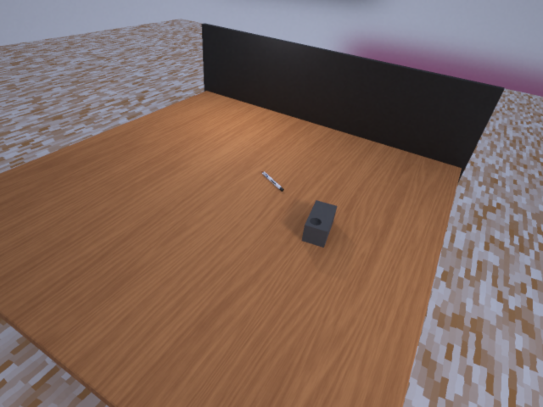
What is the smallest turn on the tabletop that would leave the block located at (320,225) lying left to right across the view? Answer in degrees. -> 70°
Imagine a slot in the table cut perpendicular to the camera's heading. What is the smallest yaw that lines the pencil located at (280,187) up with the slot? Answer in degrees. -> 57°
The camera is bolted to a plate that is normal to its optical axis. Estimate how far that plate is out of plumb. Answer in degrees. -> 37°
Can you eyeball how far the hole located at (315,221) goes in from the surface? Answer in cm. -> 0.9 cm
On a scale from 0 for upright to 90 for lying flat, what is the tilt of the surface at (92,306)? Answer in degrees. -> 90°
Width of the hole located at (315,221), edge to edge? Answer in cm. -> 2.5 cm
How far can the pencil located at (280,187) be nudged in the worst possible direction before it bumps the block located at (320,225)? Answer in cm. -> 11.5 cm
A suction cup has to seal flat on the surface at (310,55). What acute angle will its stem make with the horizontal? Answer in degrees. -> 0°
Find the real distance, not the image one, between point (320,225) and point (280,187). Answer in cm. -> 20.7 cm
